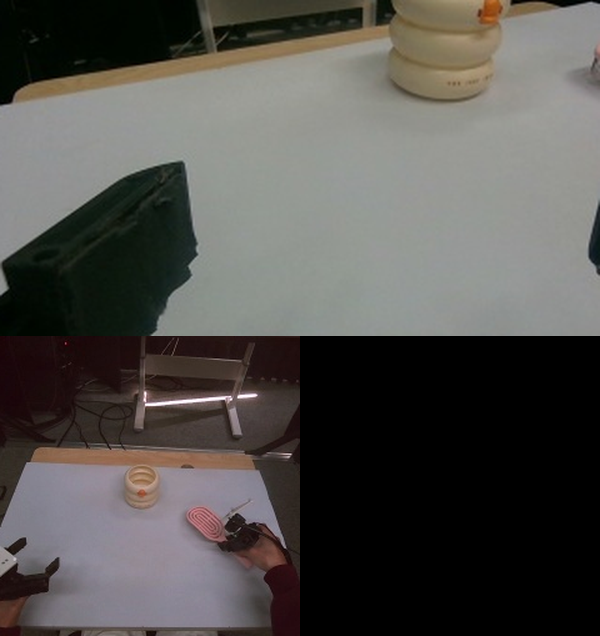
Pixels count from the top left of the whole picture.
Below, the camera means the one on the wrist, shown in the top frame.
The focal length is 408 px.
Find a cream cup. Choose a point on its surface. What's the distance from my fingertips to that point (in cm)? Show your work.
Where the fingertips would meet: at (388, 191), depth ≈ 11.4 cm
Cream cup: at (447, 30), depth ≈ 33.5 cm
Forward = object depth − fingertip depth = 33.5 − 11.4 = 22.1 cm
Right of the fingertips ≈ 6.8 cm
Down from the fingertips ≈ -11.8 cm
Straight-line distance = √(forward² + right² + down²) = √(22.1² + 6.8² + (-11.8)²) = 26.0 cm
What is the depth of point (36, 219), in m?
0.247
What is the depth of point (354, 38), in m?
0.565
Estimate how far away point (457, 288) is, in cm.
21.2
